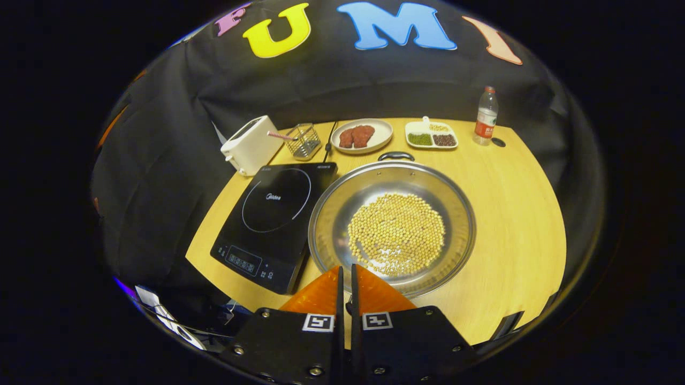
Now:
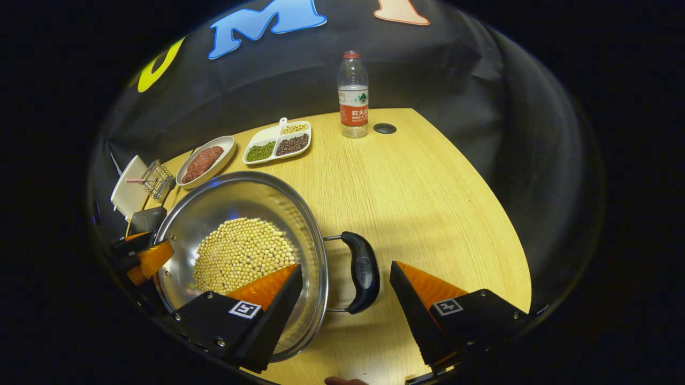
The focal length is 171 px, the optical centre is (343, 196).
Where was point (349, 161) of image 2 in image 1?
[484, 161]
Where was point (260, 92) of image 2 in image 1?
[409, 91]
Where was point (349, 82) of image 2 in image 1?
[487, 108]
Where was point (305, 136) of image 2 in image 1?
[450, 135]
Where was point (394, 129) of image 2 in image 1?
[504, 144]
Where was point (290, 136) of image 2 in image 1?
[438, 133]
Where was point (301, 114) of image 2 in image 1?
[437, 115]
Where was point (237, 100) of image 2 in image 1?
[387, 92]
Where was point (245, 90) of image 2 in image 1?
[396, 85]
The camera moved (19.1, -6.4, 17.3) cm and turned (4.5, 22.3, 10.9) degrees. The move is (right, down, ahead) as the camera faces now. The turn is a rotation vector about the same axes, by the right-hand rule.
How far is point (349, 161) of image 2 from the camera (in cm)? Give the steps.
Match in image 1: (484, 161)
Lens distortion: too large to triangulate
Depth by eye ≈ 29.8 cm
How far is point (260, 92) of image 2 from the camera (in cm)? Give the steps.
Match in image 1: (409, 91)
Lens distortion: too large to triangulate
Depth by eye ≈ 35.7 cm
